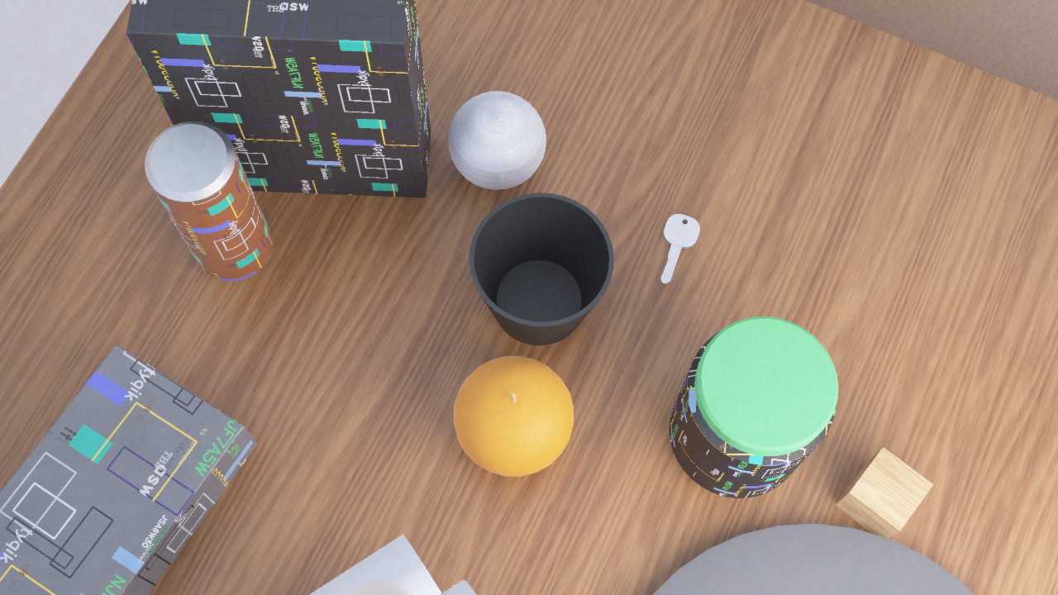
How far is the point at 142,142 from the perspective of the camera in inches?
35.46

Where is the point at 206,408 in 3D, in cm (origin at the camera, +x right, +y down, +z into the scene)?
(-19.9, 6.9, 78.4)

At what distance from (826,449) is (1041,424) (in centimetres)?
14.5

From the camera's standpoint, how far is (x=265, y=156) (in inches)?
32.96

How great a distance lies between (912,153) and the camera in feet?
2.973

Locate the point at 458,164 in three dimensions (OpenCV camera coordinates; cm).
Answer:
(-4.8, -8.9, 85.6)

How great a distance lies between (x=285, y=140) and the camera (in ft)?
2.671

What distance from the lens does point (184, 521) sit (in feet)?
2.548

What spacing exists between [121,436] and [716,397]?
14.20 inches

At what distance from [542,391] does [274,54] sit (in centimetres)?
25.2

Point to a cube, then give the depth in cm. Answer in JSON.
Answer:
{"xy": [884, 494], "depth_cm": 78.0}

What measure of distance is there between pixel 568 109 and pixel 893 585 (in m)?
0.392

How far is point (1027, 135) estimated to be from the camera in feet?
2.994

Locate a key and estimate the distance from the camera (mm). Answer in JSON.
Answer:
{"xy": [678, 240], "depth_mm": 876}

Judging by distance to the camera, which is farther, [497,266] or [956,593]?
[497,266]

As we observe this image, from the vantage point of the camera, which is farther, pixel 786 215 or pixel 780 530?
pixel 786 215

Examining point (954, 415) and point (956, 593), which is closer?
point (956, 593)

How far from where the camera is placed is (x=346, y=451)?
0.823 m

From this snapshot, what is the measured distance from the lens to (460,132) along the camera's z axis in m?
0.844
